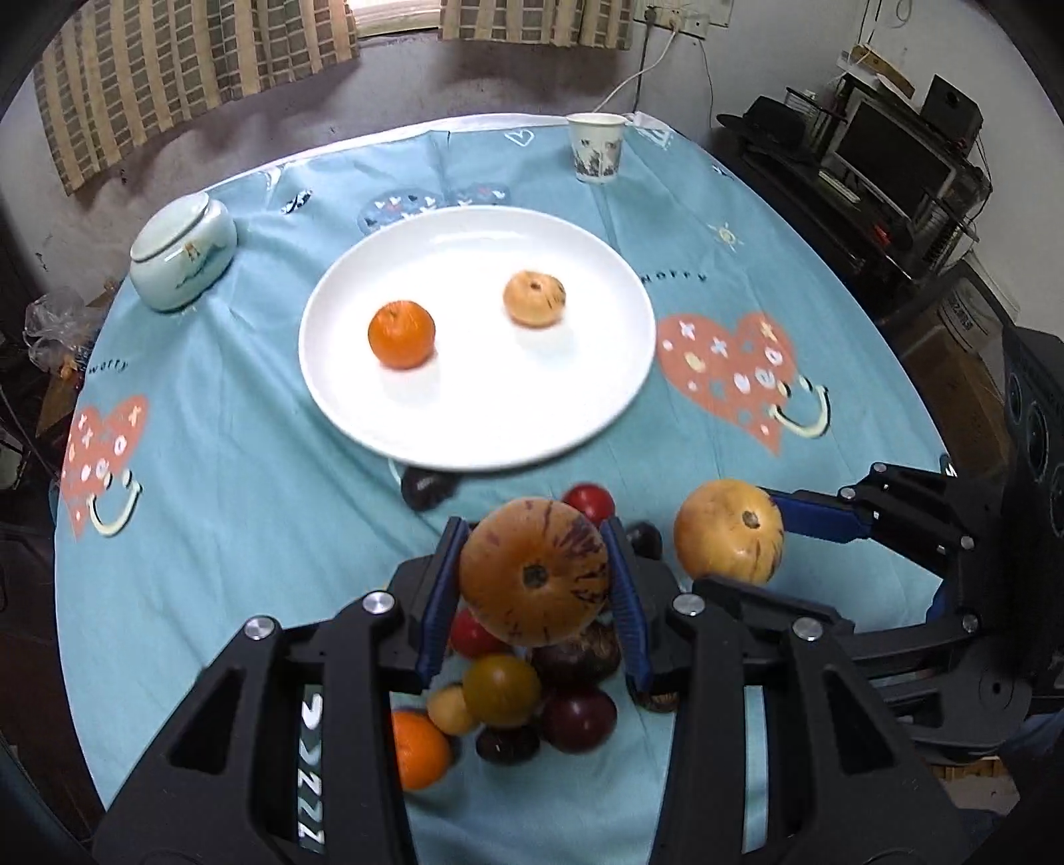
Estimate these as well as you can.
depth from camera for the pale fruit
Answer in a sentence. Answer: Seen from the camera, the pale fruit lies at a depth of 27.9 cm.
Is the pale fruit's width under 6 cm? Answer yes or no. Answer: yes
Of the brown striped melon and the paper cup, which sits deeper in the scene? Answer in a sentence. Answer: Of the brown striped melon and the paper cup, the one farther from the camera is the paper cup.
